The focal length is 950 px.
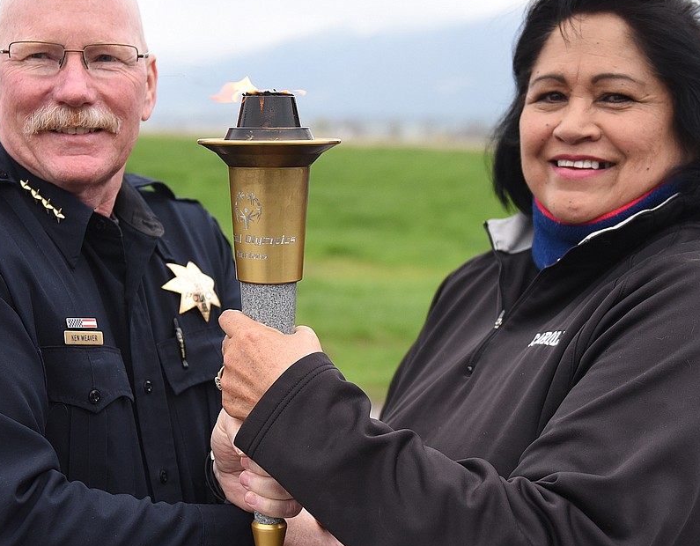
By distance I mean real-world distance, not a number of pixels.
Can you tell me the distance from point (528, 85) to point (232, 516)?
148 cm

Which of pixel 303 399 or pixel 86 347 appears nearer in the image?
pixel 303 399

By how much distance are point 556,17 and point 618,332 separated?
3.28 ft

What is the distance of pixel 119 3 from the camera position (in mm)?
2647

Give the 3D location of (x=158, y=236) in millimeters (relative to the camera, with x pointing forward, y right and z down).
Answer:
(2843, -572, -109)

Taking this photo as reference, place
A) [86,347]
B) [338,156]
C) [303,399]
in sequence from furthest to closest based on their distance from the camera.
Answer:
[338,156] → [86,347] → [303,399]

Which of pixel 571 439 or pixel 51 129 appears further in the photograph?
pixel 51 129

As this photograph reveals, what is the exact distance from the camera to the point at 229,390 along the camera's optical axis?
2.01 meters

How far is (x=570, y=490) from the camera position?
6.10ft

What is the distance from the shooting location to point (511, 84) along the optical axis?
10.2 ft

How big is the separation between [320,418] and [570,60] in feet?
4.10

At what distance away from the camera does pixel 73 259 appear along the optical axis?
2555 millimetres

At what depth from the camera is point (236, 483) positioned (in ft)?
7.47

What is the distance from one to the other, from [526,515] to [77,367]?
1194 millimetres

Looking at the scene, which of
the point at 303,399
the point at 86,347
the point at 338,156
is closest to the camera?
the point at 303,399

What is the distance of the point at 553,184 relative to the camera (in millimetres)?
2575

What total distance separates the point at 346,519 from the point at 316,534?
29.1 inches

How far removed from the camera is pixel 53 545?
2.09 metres

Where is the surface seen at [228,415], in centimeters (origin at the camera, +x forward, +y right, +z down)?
(208, -27, 31)

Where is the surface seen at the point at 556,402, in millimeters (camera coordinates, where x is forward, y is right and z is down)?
(2153, 465, 294)

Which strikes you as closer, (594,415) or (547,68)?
(594,415)

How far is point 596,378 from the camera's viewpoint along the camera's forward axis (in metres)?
2.00

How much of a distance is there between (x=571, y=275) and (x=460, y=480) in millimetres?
761
